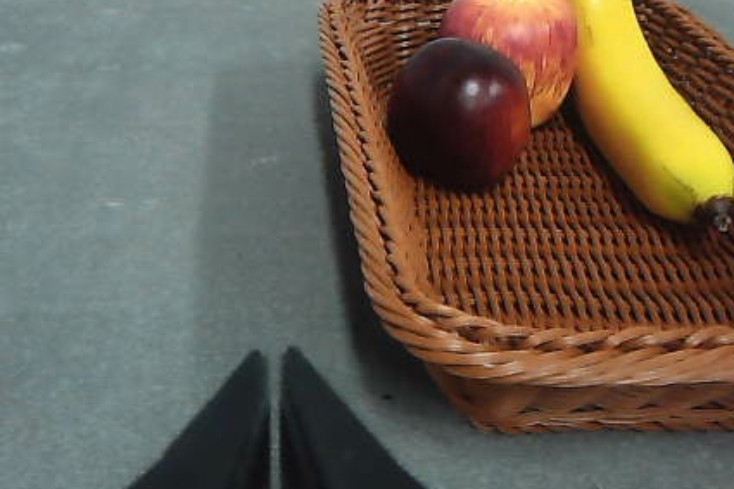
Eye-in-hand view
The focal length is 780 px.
Nudging the red apple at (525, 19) so it sits further from the image's vertical centre line means moving it which way, left or right? Right
If your gaze crosses the photo side to side and lands on the dark red round fruit at (460, 109) earlier than the banana, which edge is it heading toward, left or right? Right
If this photo were rotated 90 degrees clockwise, would the banana end up below or above the dark red round fruit at (460, 109)? Below
Is less or more of the wicker basket at (556, 304) found on the photo's right half than on its left half? More
